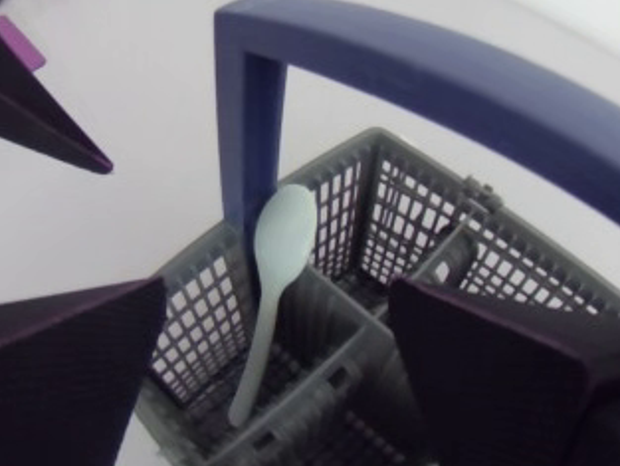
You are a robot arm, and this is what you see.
What's the distance to the blue arched handle near column 519, row 98 from the camera position?
(1) 9.4 cm
(2) 16.4 cm
(3) 28.7 cm
(4) 5.3 cm
(4) 5.3 cm
Taking depth into account, what's the distance between the blue arched handle near column 519, row 98 and pixel column 14, row 248?
(1) 24.2 cm
(2) 34.5 cm
(2) 34.5 cm
Pixel column 325, row 163 — depth?
(1) 13.1 cm
(2) 9.0 cm
(3) 19.0 cm
(4) 27.5 cm
(3) 19.0 cm
If you measured straight from pixel column 308, row 207 to pixel column 208, row 385 with a ruler, what would you get?
(1) 18.1 cm
(2) 12.8 cm
(2) 12.8 cm
For my depth test, please say which of pixel column 14, row 248 and pixel column 203, row 250 is the farther object.
(1) pixel column 203, row 250
(2) pixel column 14, row 248
(2) pixel column 14, row 248
